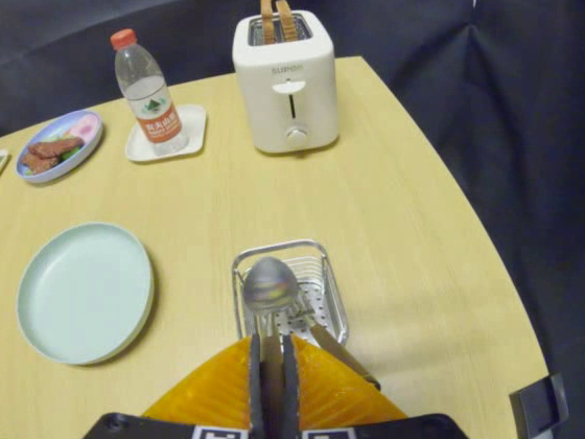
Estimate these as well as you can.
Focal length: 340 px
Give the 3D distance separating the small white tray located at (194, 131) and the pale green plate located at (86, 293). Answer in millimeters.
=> 336
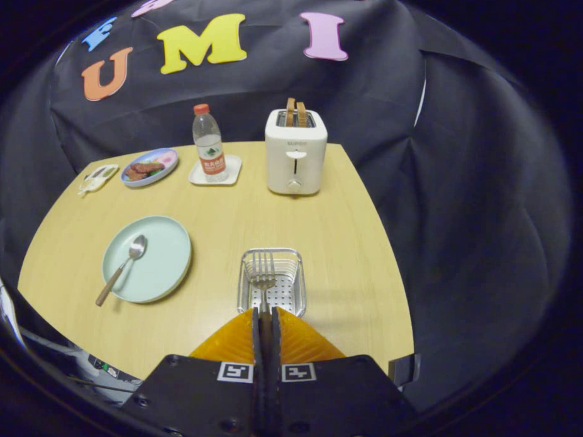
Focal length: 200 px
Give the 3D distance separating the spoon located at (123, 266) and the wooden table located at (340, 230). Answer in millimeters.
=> 444
